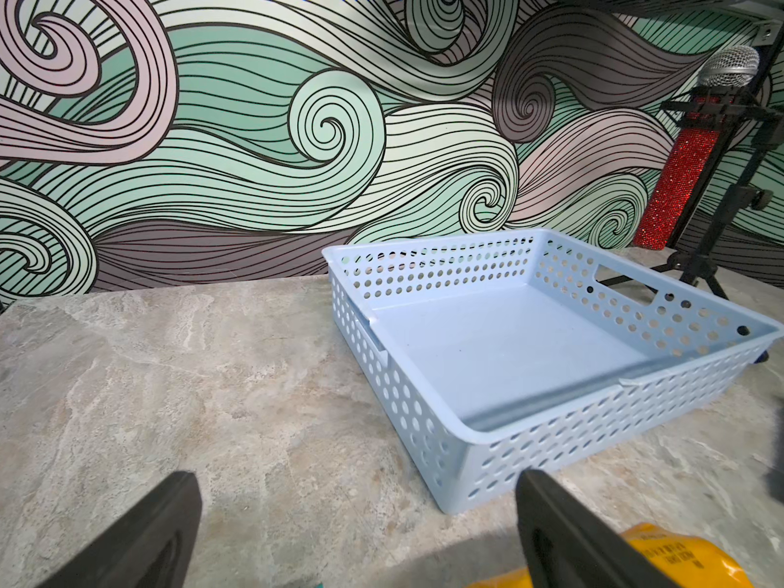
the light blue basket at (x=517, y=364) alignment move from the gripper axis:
right 16.7 cm, then down 12.3 cm
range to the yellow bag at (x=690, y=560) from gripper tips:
17.9 cm
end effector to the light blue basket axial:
21.5 cm
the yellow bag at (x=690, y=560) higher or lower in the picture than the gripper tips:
lower
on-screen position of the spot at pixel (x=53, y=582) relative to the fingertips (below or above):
below
